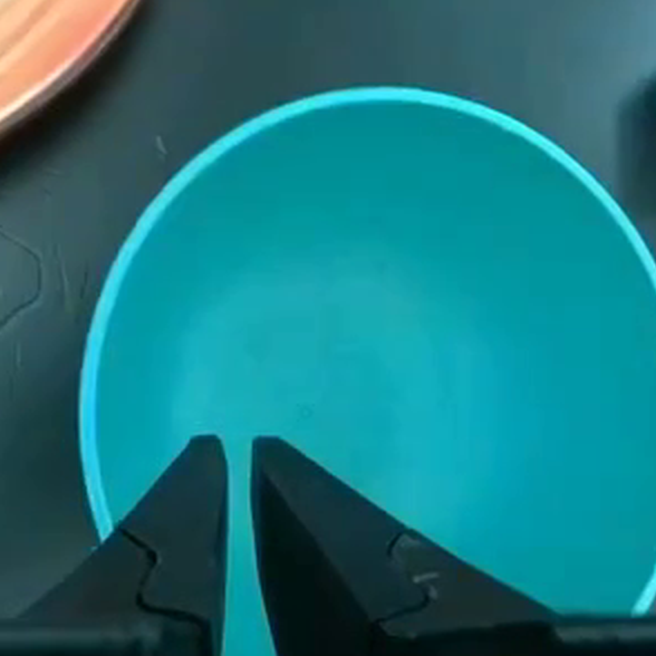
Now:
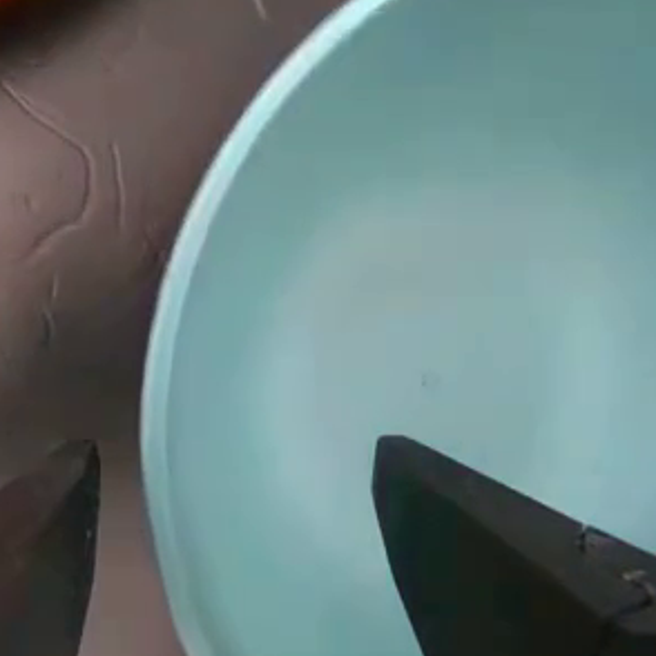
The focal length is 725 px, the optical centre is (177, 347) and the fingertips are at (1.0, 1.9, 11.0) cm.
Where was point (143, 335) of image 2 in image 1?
[77, 384]
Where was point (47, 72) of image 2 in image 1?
[6, 199]
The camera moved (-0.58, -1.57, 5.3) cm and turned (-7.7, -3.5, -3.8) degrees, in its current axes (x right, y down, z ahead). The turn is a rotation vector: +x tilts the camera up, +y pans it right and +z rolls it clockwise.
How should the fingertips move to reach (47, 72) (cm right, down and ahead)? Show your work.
Match in image 1: (6, 199)
Lens distortion: small
Corrected for the turn = (6, 199) rotated by (7.7, 3.5, 3.8) degrees = (60, 87)
Disparity in y = 87 - 72 = 15 px
Pixels from centre = 87 - 347 = -260 px
Depth = (focal length × move down - pixels from centre × move ahead) / disparity = (725 × (-1.57) - (-260) × 5.3) / 15 = (-1138.25 - (-1378)) / 15 = 239.75 / 15 = 16.0 cm
Right of the camera = (x - centre x) × depth / focal length = (47 - 177) × 16.0 / 725 = -2.9 cm
Down from the camera = (y - centre y) × depth / focal length = (72 - 347) × 16.0 / 725 = -6.1 cm
From the fingertips = (right, down, depth) - fingertips = (-2.9, -6.1, 16.0) - (1.0, 1.9, 11.0) = (-3.9, -8.0, 5.0) cm
Between the fingers? no
